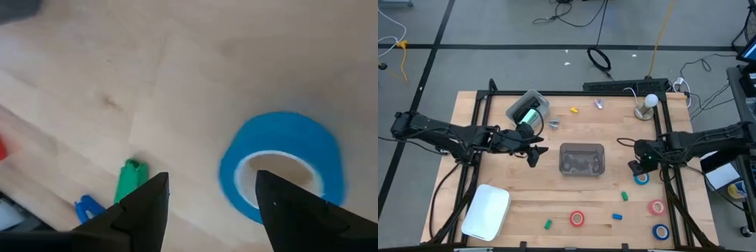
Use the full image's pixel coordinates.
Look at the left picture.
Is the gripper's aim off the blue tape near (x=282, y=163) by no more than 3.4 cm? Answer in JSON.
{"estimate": false}

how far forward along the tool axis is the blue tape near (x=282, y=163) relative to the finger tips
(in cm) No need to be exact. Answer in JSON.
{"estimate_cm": 3}

